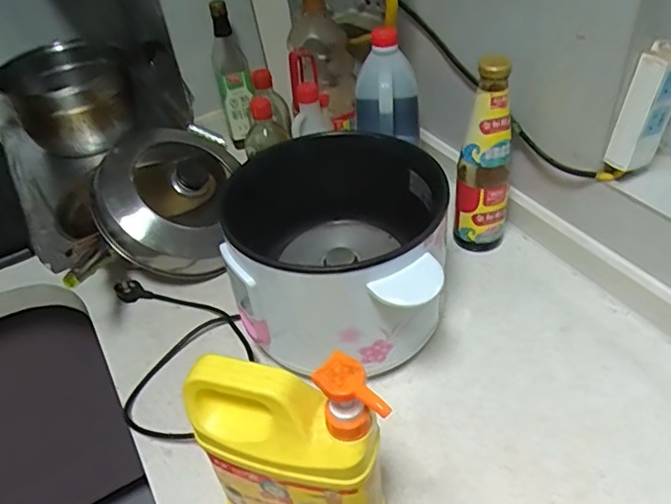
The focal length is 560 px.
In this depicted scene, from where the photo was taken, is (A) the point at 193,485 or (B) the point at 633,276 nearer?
(A) the point at 193,485

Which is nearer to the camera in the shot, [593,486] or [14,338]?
[593,486]

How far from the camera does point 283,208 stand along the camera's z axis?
68.9 cm

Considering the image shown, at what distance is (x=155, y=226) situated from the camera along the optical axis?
31.44 inches

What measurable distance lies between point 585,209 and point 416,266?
0.320 metres

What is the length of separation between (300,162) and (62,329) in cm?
56.0

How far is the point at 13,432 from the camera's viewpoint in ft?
3.562

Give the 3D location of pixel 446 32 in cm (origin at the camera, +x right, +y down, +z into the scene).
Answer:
(16.3, -32.3, 82.8)

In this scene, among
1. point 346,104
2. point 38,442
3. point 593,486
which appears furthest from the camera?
point 38,442

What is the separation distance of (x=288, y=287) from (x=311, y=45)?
45.7cm

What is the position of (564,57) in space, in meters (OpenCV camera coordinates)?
(0.272, -0.231, 0.666)

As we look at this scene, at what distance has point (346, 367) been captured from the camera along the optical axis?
357 mm

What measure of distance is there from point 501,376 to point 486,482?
0.434ft

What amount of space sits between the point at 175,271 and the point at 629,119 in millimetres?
603

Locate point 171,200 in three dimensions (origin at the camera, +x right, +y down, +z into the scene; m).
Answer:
(-0.241, -0.076, 0.826)

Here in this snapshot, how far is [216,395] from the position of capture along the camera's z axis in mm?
408

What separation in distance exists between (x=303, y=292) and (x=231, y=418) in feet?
0.733

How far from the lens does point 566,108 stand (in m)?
0.681

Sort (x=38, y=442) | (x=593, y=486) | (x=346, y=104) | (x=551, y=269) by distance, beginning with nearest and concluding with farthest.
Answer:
(x=593, y=486) → (x=551, y=269) → (x=346, y=104) → (x=38, y=442)

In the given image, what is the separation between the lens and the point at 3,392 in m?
1.016

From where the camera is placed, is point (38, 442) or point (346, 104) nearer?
point (346, 104)

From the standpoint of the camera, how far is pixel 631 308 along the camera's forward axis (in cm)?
70.5

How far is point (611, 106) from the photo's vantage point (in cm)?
63.5
